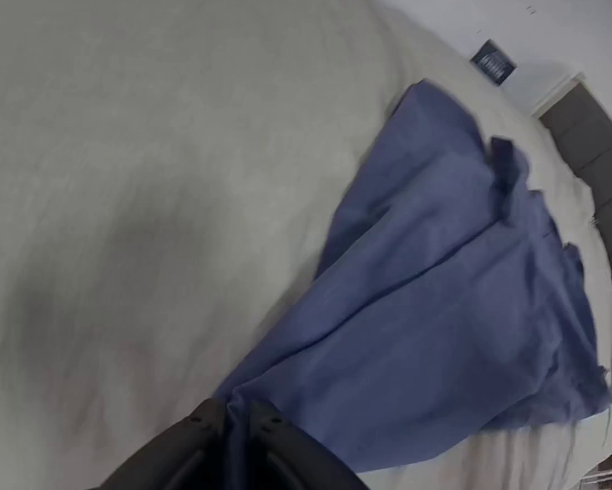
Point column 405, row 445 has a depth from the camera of 15 cm.
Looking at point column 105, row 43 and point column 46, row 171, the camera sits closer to point column 46, row 171.
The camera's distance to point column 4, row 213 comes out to 10 cm.
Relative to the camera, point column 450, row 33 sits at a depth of 88 cm.
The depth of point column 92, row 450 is 8 cm.
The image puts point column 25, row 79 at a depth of 13 cm.
